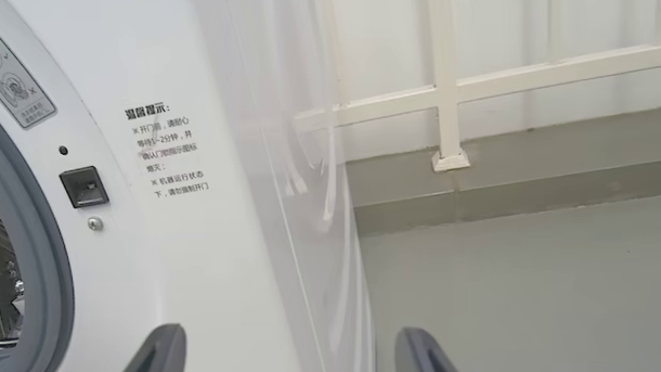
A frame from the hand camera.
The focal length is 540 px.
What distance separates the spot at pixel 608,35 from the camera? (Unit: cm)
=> 101.5cm
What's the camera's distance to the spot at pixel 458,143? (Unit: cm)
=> 105.1cm
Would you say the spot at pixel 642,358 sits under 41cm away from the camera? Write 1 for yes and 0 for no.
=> 0
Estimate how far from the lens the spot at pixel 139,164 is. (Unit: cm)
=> 25.2cm
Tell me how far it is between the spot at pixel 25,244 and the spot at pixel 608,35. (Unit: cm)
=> 102.2cm
